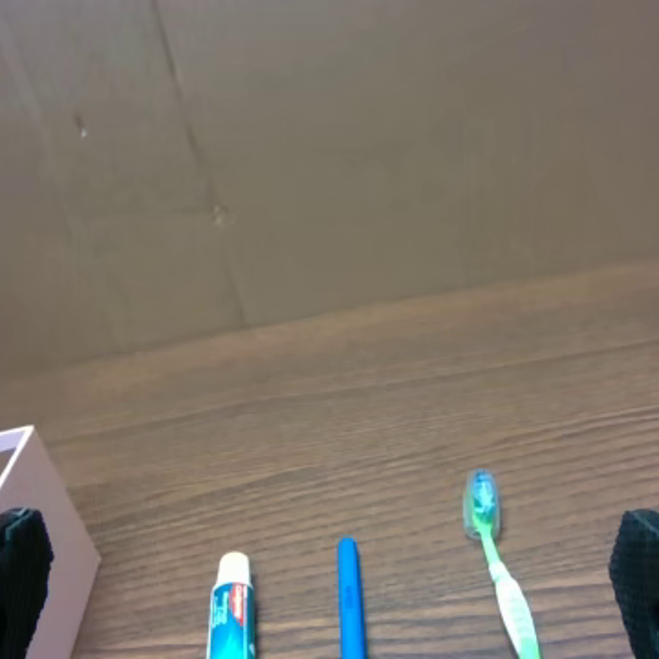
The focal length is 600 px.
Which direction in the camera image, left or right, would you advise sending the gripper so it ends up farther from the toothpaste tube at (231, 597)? Right
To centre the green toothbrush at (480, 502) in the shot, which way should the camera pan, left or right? Right
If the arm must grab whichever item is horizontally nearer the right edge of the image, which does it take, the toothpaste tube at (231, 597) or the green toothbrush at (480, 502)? The green toothbrush
